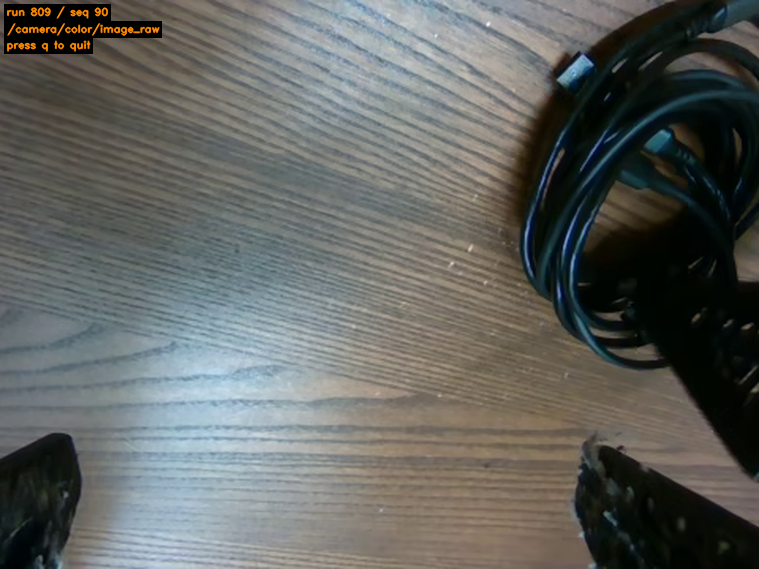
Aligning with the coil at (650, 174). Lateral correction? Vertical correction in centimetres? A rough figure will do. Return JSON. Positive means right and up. {"right_cm": 13, "up_cm": 2}
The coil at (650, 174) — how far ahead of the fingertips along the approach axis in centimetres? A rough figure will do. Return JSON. {"estimate_cm": 13}
